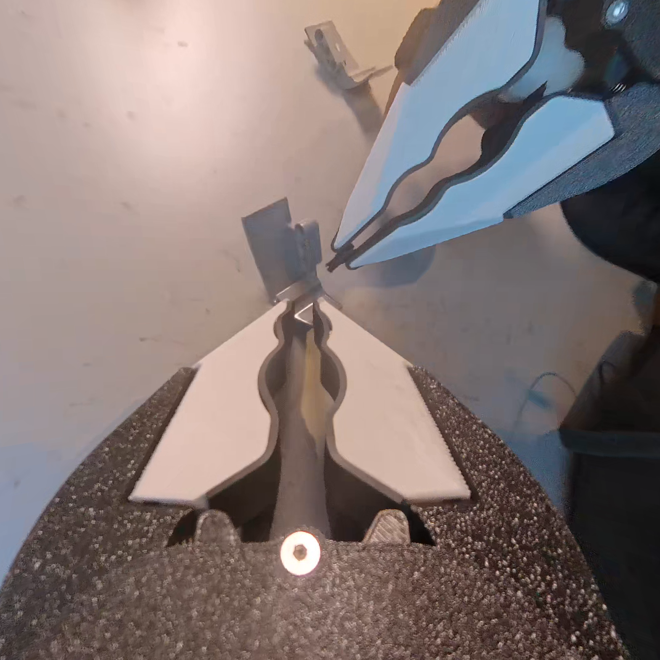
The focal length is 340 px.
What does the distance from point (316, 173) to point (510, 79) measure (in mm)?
97

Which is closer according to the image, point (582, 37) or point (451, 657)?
point (451, 657)

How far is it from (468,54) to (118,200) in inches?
5.69

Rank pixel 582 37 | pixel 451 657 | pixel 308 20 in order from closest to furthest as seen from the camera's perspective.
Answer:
1. pixel 451 657
2. pixel 582 37
3. pixel 308 20

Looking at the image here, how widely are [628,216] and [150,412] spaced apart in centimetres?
33.5

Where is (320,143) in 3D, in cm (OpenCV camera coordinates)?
(-0.7, -10.5, 19.5)

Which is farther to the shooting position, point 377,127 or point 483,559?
point 377,127

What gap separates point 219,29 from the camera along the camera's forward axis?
0.611 ft

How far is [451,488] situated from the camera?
0.067m

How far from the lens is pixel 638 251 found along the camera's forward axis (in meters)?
0.269

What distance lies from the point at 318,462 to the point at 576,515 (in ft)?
0.497

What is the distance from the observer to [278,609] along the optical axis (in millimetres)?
45

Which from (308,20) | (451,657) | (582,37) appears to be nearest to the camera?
(451,657)

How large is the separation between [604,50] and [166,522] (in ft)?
0.607

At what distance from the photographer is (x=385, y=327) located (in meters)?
0.181

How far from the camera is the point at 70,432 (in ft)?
0.382

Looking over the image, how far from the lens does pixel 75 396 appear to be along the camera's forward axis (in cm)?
12.0

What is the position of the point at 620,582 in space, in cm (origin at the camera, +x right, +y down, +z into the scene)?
(13.1, 11.5, 16.0)

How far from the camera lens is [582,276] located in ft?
0.850

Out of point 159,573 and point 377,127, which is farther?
point 377,127

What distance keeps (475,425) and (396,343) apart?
0.335 feet

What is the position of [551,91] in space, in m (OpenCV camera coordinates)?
(0.085, -0.092, 0.140)

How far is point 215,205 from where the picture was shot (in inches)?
6.32
